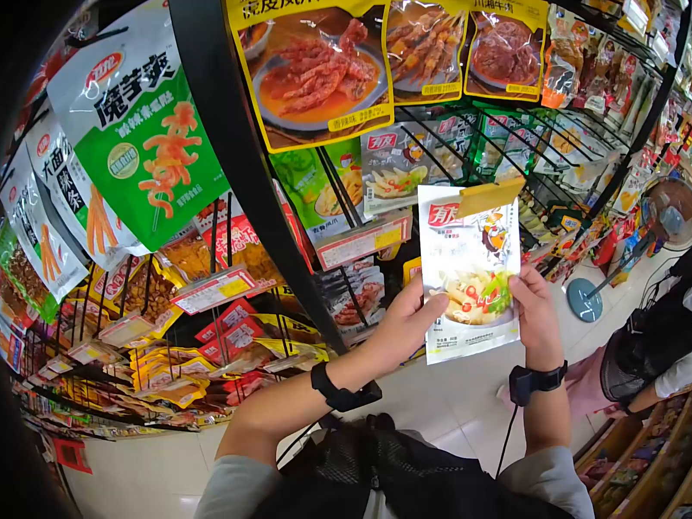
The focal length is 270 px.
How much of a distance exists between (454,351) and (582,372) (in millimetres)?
1136

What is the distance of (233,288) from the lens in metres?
0.25

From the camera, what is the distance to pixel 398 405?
1319 mm

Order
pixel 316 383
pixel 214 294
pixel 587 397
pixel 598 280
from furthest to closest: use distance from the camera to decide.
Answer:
1. pixel 598 280
2. pixel 587 397
3. pixel 316 383
4. pixel 214 294

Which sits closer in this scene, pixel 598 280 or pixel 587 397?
pixel 587 397

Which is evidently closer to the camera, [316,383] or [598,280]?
[316,383]

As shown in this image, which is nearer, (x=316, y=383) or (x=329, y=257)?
(x=329, y=257)

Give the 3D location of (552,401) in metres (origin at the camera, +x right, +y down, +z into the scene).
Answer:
(0.312, 0.230, 0.278)

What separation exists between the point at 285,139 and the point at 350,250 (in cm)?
16.4

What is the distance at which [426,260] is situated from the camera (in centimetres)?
31.0

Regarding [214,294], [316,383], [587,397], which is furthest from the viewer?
[587,397]

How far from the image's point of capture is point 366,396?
0.34 metres

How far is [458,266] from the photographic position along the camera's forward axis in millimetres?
305

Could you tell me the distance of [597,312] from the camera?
148.7 cm

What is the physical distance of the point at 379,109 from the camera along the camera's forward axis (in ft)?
0.96

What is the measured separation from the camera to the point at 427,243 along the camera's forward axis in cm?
30.8

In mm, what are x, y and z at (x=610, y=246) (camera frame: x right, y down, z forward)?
(2313, -125, 1479)

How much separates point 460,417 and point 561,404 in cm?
122.9

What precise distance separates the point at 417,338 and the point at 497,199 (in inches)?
7.58

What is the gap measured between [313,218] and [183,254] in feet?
0.95

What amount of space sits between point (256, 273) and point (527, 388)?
51.8 centimetres

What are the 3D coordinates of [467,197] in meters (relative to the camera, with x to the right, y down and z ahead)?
(0.129, -0.068, 0.260)

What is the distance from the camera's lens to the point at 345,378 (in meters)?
0.30
